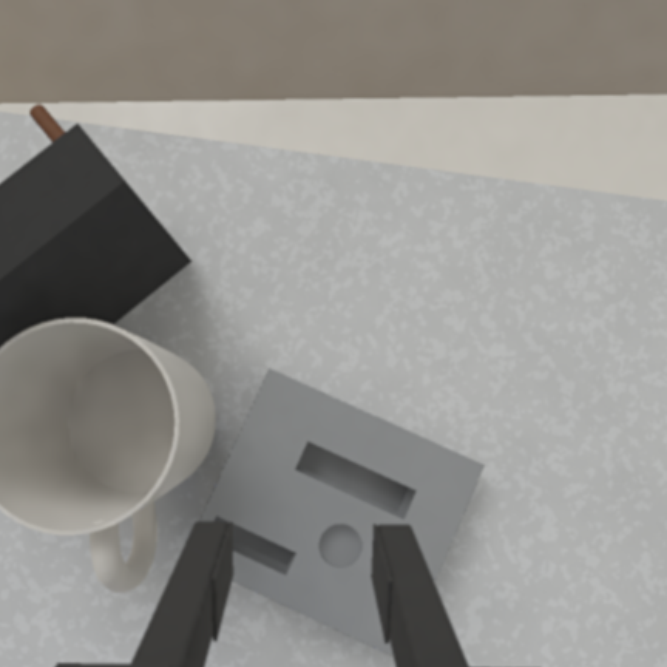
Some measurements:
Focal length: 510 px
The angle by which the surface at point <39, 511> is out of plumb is 1°.
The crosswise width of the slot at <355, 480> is 0.5 in.
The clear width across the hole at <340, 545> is 0.7 in.
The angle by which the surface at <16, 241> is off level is 0°.
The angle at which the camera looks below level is 81°.
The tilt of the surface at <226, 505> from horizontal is 0°.
